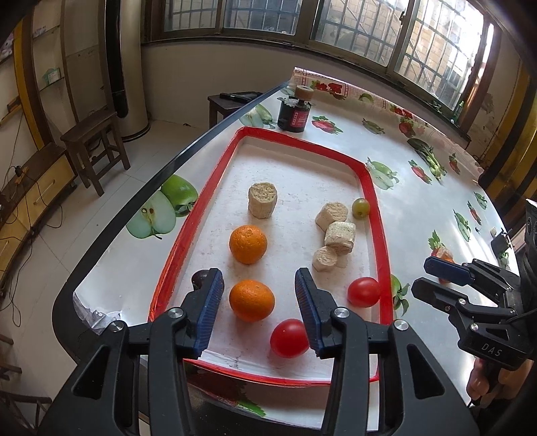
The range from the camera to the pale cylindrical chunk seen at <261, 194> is 21 cm.
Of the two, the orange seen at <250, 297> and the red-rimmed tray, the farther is the red-rimmed tray.
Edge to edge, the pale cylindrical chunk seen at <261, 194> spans 3 cm.
